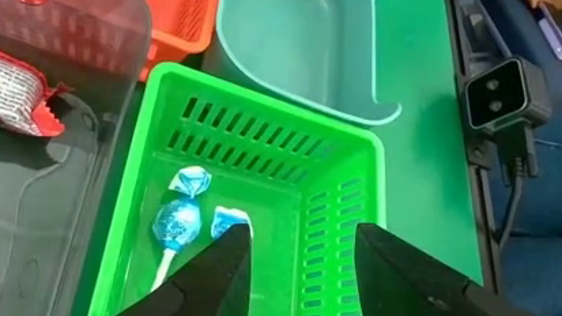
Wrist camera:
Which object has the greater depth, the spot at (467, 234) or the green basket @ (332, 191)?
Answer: The spot at (467, 234)
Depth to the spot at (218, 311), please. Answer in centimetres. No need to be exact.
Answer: 6 centimetres
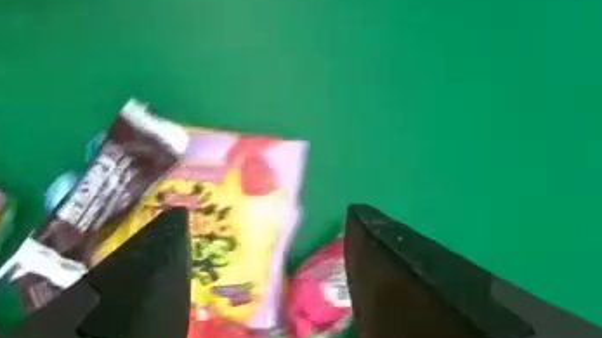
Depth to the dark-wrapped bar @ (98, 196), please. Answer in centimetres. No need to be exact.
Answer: 21 centimetres
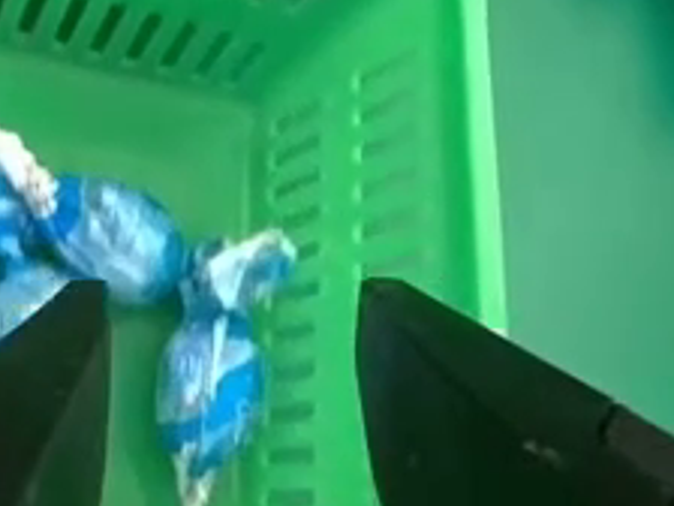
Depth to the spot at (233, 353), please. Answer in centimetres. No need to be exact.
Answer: 16 centimetres
